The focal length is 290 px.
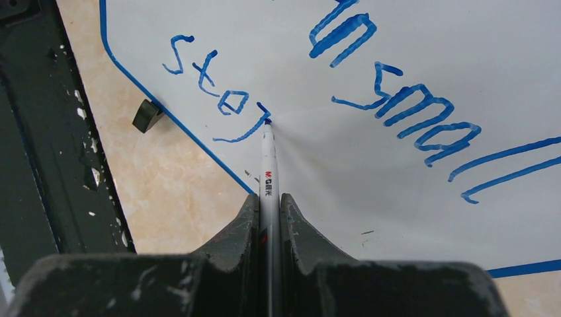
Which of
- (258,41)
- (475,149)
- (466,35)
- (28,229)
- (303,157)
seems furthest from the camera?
(28,229)

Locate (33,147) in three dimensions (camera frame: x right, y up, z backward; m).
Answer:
(-0.233, 0.012, -0.267)

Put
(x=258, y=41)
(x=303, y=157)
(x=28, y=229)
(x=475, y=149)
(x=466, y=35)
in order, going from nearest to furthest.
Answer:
(x=466, y=35)
(x=475, y=149)
(x=258, y=41)
(x=303, y=157)
(x=28, y=229)

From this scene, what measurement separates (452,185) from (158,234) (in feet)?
0.808

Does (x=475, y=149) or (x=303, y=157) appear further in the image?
(x=303, y=157)

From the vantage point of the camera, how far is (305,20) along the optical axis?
130mm

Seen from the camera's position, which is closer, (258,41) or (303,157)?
(258,41)

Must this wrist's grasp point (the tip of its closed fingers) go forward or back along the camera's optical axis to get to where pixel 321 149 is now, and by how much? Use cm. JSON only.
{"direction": "forward", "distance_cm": 2.2}

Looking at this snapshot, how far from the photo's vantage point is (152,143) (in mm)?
267

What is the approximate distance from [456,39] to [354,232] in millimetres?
134

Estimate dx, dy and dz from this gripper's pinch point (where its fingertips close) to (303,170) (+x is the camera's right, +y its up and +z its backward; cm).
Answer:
(1.9, 1.4, -4.0)

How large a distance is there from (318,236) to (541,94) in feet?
0.309

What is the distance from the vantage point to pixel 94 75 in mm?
265

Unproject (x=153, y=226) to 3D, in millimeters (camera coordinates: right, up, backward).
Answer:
(-121, -62, -270)

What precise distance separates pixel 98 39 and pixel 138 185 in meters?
0.141

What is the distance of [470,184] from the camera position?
0.438 ft

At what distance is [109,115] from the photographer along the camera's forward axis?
0.875 feet

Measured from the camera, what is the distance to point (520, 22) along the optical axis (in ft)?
0.304

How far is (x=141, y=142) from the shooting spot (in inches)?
10.51

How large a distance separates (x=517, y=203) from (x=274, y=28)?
0.139 meters

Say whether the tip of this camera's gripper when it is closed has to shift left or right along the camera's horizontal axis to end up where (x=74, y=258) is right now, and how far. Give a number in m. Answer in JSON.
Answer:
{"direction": "left", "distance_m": 0.021}

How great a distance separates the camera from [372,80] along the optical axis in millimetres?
130

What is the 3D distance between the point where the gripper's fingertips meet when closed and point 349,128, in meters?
0.055

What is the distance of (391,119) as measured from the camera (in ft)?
0.445

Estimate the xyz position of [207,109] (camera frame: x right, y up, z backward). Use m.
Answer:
(-0.053, 0.037, -0.206)

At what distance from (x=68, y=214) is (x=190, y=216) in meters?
0.117

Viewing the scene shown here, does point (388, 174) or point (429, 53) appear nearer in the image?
point (429, 53)
